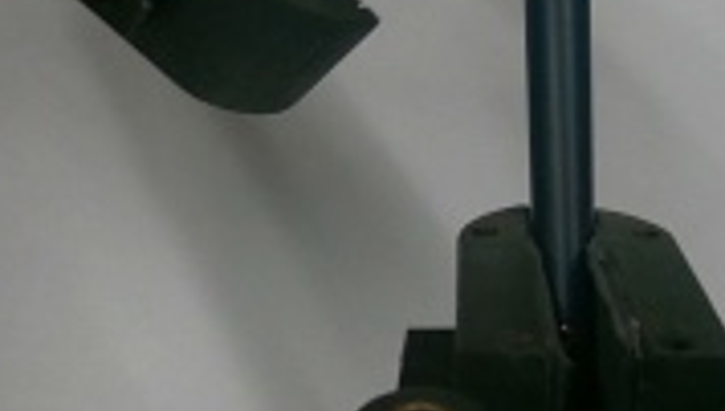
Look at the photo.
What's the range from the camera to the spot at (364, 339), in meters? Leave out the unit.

0.168

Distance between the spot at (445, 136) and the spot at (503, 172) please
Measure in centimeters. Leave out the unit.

1.6

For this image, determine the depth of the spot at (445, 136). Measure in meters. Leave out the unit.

0.199

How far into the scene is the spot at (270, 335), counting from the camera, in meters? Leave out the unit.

0.170

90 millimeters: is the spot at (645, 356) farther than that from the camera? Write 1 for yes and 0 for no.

0

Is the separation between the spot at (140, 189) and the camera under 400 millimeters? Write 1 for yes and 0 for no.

1

